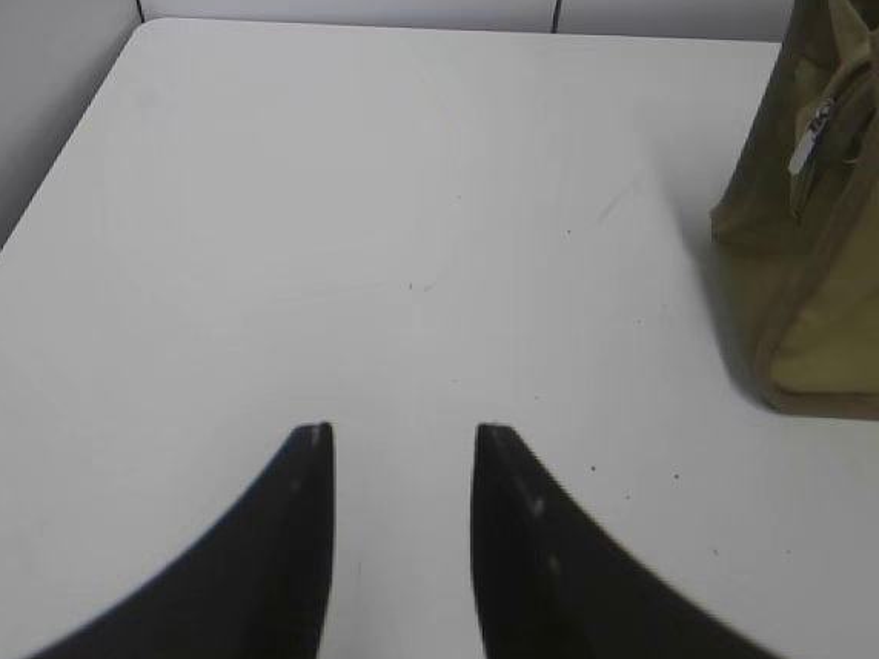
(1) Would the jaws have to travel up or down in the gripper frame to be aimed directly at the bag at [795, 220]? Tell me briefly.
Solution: Move the gripper down.
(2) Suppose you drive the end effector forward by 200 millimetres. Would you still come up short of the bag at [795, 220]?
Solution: Yep
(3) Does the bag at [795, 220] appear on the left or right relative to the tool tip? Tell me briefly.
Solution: Right, I think.
